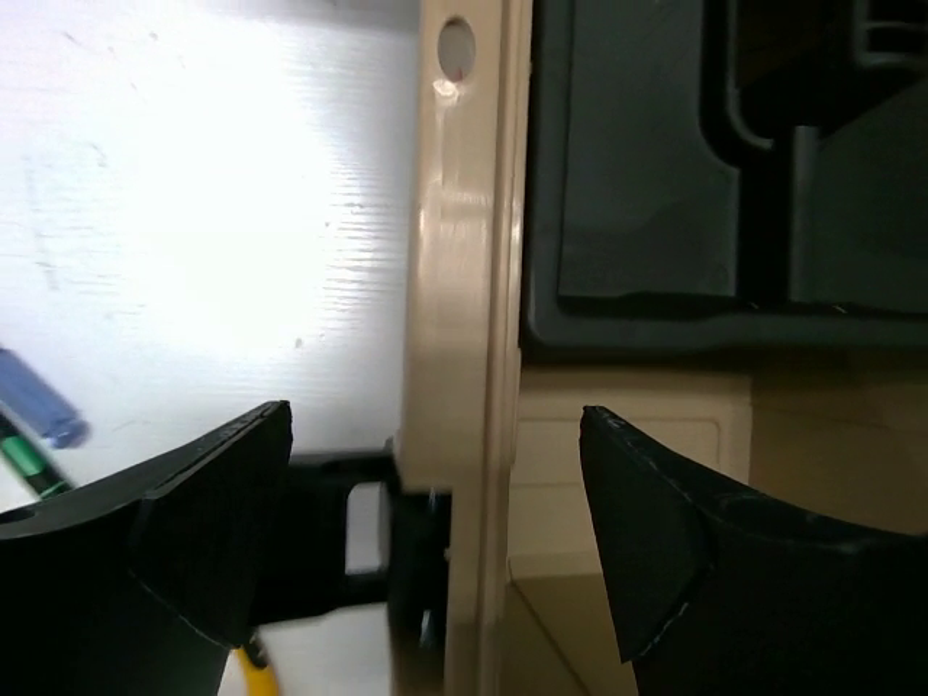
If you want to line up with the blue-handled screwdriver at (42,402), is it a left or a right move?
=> left
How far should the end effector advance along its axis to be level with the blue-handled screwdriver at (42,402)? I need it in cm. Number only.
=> 6.5
